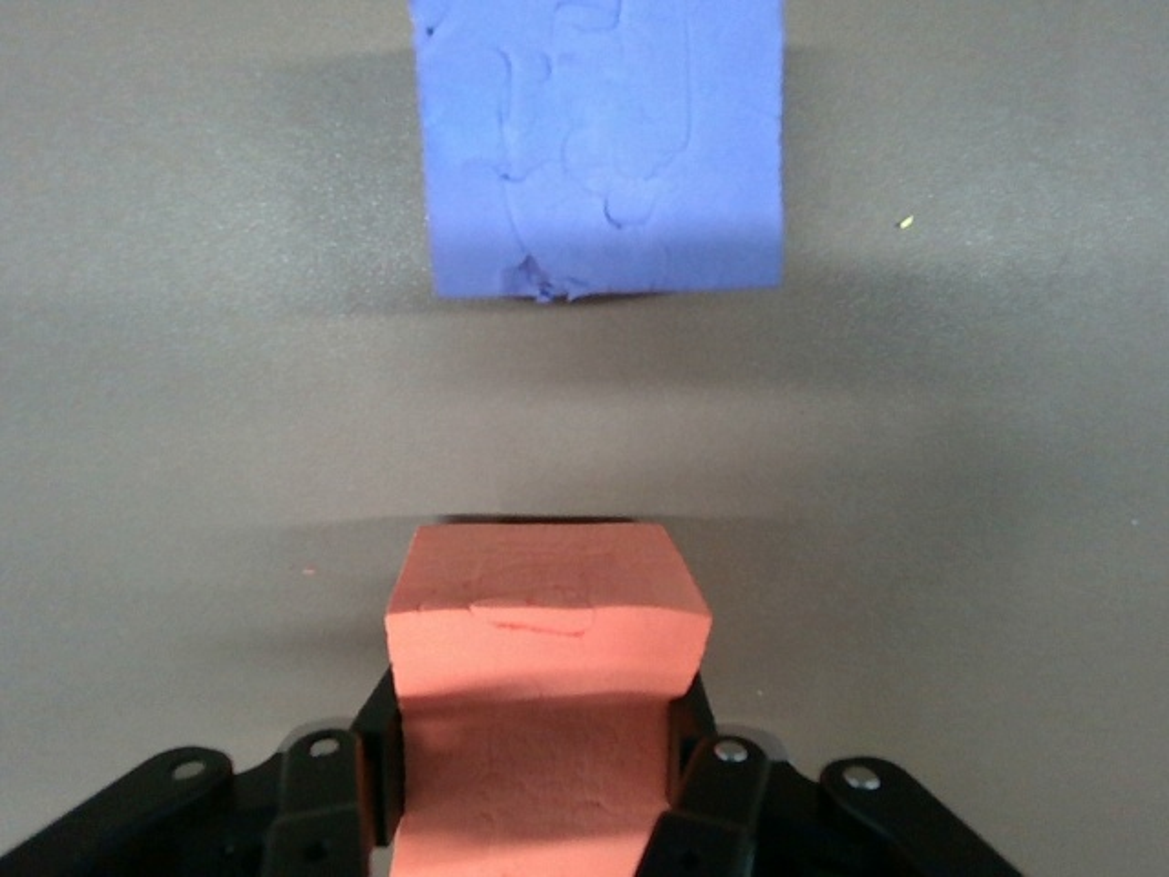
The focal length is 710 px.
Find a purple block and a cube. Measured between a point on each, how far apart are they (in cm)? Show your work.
Purple block: pixel (601, 145), depth ≈ 12.1 cm
Cube: pixel (545, 686), depth ≈ 13.5 cm
Gap across the image ≈ 9.8 cm
Depth gap = 13.5 - 12.1 = 1.4 cm
Total distance = sqrt(gap across the image^2 + depth gap^2) = sqrt(9.8^2 + 1.4^2) = 9.9 cm
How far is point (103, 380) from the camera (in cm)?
18.1
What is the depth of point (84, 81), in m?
0.165
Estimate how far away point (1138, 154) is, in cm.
17.8
